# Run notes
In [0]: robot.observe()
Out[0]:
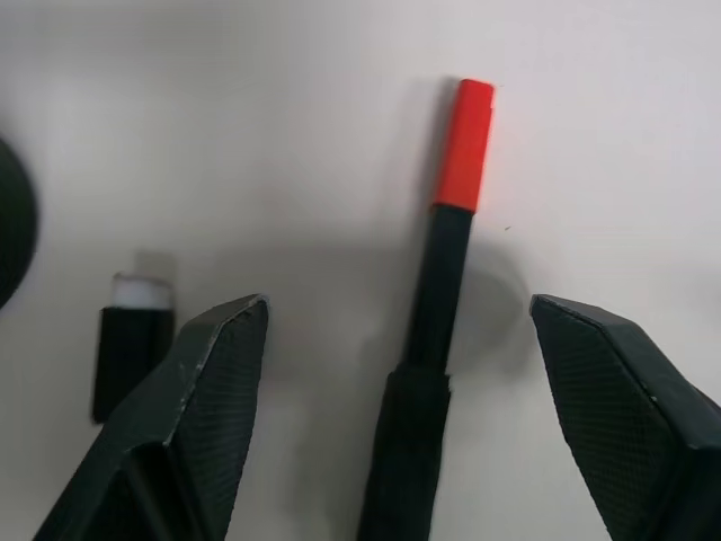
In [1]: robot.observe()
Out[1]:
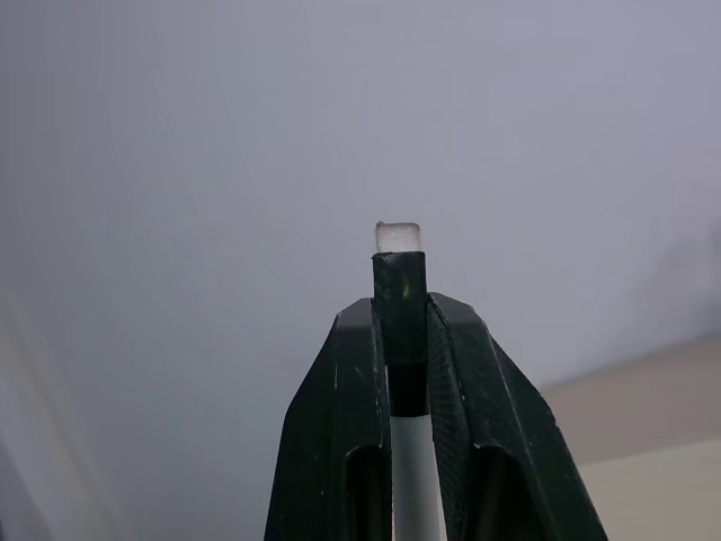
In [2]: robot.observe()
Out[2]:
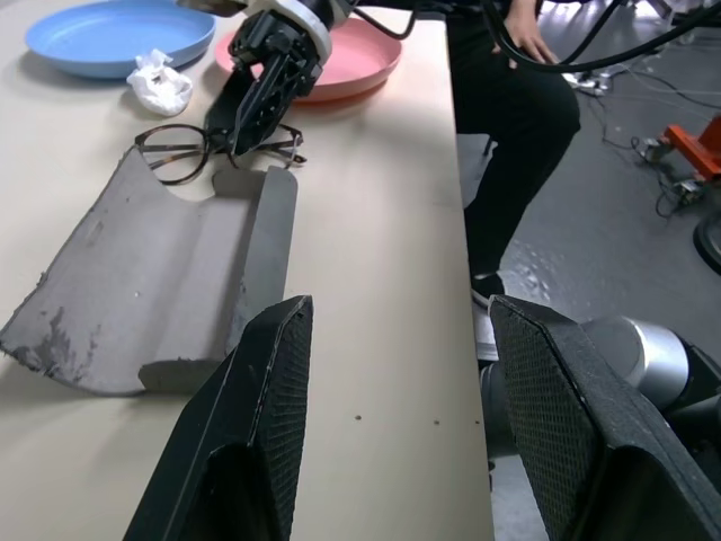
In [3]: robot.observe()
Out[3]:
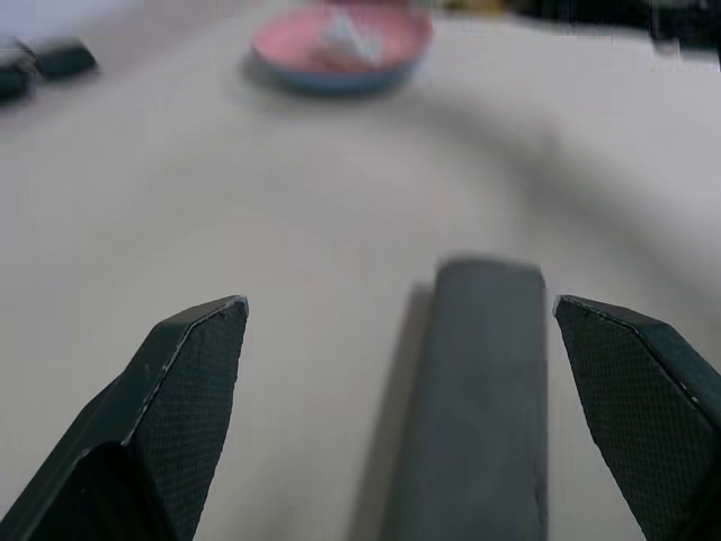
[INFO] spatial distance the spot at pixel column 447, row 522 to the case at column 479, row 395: 5.1 cm
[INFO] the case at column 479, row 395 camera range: 18.2 cm
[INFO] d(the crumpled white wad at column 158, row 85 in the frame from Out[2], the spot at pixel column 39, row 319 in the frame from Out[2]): 28.0 cm
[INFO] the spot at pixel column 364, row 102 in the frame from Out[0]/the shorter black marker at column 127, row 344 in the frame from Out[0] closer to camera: the shorter black marker at column 127, row 344 in the frame from Out[0]
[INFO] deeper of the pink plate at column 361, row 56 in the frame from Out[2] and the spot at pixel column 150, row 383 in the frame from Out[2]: the pink plate at column 361, row 56 in the frame from Out[2]
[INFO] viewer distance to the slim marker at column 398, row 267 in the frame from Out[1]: 9.7 cm
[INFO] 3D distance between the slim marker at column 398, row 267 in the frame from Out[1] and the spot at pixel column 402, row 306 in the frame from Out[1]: 0.9 cm
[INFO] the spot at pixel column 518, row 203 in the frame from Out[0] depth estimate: 11.3 cm
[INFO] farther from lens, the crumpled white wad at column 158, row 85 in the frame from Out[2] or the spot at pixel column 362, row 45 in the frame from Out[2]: the spot at pixel column 362, row 45 in the frame from Out[2]
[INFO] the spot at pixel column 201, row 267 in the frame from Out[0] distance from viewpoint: 10.6 cm
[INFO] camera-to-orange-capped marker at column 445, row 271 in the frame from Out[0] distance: 10.3 cm
